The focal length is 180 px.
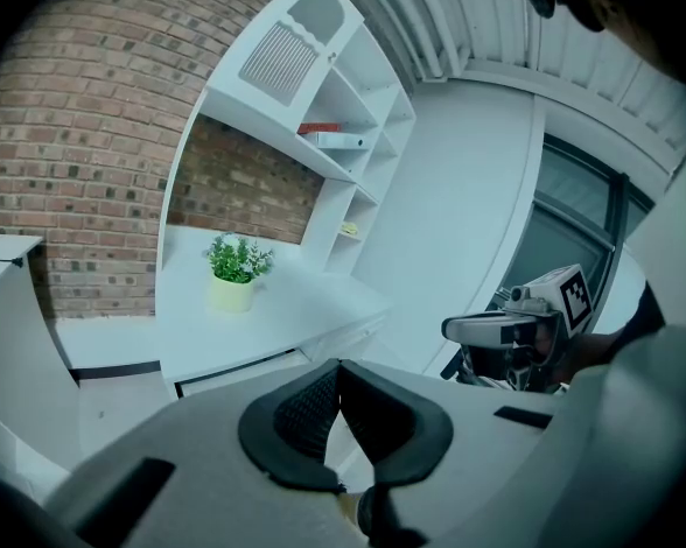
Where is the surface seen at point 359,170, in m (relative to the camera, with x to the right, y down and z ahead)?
(0.084, -0.495, 0.771)

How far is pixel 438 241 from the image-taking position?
108.0cm

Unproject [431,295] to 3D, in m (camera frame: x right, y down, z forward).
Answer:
(0.586, 0.144, 1.106)

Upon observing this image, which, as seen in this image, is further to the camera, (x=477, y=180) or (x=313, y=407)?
(x=477, y=180)

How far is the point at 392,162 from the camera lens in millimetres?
954

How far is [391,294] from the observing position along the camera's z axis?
124.6 centimetres

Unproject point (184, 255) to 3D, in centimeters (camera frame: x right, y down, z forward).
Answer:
(-54.0, -6.0, 47.6)

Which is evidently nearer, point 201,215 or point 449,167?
point 201,215

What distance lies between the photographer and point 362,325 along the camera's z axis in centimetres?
70.3

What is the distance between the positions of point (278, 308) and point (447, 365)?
1.194m

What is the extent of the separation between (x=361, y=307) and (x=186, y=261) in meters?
0.680

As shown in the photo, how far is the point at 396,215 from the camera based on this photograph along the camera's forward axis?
122.6cm

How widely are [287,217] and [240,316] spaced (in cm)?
70.6

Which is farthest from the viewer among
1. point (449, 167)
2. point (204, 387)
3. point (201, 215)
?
point (449, 167)

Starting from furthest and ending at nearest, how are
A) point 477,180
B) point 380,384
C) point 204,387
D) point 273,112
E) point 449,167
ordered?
point 449,167 > point 477,180 > point 273,112 > point 204,387 > point 380,384

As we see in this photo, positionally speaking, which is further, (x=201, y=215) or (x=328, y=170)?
(x=328, y=170)

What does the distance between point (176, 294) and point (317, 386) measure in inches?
18.17

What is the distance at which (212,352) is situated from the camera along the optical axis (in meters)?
0.262

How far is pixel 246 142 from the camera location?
1.928 ft

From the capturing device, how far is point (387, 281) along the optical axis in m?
1.259

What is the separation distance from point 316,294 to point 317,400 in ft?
1.999

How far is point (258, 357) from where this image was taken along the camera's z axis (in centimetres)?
31.1

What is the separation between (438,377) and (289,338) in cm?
118.4
